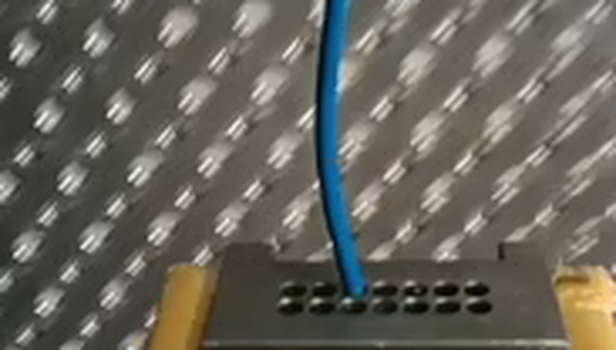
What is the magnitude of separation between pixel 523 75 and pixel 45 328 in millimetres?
160

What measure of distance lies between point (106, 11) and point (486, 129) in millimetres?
104

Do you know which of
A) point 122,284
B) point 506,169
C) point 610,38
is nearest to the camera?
point 610,38

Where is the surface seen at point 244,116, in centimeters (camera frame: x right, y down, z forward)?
(-1.7, -1.6, 27.3)

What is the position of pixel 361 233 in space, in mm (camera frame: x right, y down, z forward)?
(15, 17, 288)

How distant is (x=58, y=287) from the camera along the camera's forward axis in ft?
1.00

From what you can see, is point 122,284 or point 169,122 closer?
point 169,122

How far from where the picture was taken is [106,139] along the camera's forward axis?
28.0 centimetres

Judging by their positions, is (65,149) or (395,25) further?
(65,149)

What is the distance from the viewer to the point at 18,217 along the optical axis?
29.3 centimetres

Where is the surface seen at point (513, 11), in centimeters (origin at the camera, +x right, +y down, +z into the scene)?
(5.2, -4.1, 25.2)

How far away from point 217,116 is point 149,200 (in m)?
0.03

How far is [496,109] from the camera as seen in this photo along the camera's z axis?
10.45 inches

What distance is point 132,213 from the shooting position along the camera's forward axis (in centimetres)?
29.0

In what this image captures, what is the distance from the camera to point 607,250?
11.11 inches

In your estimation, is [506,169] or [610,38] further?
[506,169]

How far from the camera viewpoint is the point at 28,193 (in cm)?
29.0

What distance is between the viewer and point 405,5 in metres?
0.25

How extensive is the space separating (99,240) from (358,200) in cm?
7.5

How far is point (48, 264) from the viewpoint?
0.30m

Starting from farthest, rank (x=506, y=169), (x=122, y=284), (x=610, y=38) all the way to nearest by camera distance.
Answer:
1. (x=122, y=284)
2. (x=506, y=169)
3. (x=610, y=38)

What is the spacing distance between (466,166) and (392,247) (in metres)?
0.03

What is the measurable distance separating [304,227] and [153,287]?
5.0 centimetres
